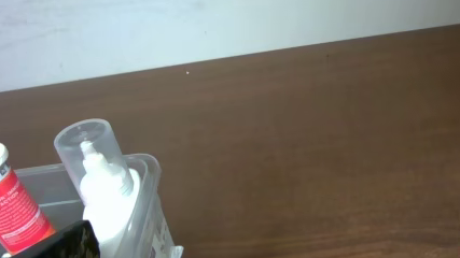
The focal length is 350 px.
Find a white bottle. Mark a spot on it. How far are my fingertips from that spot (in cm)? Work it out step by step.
Where the fingertips would meet: at (264, 239), depth ~ 9.5 cm
White bottle: at (109, 188), depth ~ 20.2 cm
Ahead = object depth - fingertip depth = 20.2 - 9.5 = 10.7 cm
Right of the fingertips ~ -9.0 cm
Down from the fingertips ~ 1.0 cm
Total distance = sqrt(ahead**2 + right**2 + down**2) = sqrt(10.7**2 + (-9.0)**2 + 1.0**2) = 14.0 cm
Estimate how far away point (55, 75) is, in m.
0.625
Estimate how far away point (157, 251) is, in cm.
23.5
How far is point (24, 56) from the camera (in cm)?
60.2
